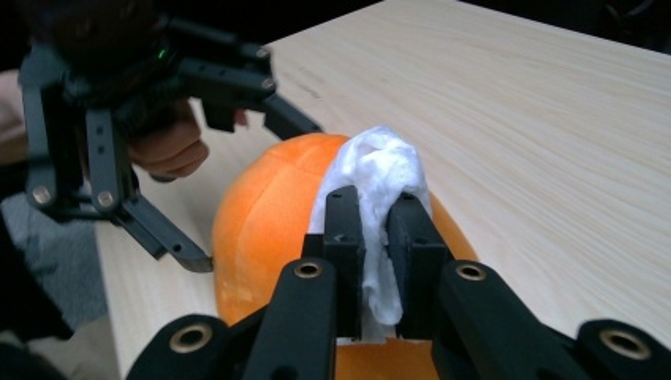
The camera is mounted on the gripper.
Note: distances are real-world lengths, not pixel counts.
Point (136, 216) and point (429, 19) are 53.4 cm apart.
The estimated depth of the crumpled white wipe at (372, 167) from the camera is 9.4 cm.
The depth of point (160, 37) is 17.6 cm.
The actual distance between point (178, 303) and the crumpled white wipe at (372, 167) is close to 21.0 cm.
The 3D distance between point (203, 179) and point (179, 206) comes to 3.6 cm.
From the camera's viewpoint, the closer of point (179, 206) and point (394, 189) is point (394, 189).
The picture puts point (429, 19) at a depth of 53.5 cm.
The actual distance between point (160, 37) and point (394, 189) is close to 15.5 cm.
